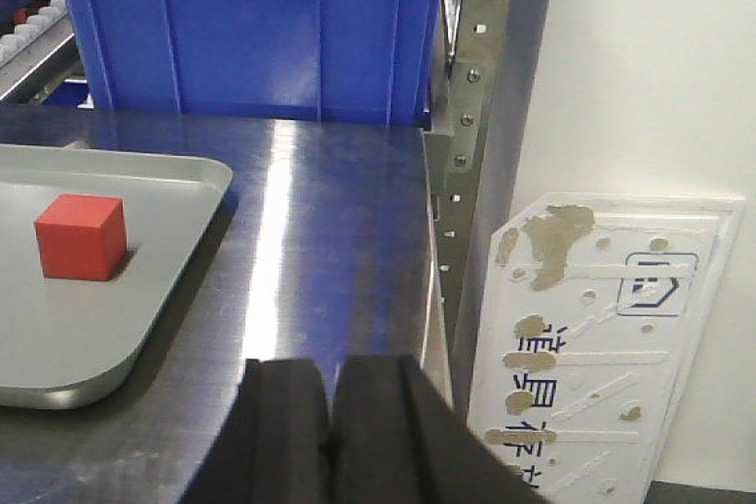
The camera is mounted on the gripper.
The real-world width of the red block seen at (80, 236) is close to 2 in.
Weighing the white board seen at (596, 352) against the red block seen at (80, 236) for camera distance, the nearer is the red block.
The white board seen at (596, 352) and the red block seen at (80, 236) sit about 33 in from each other.
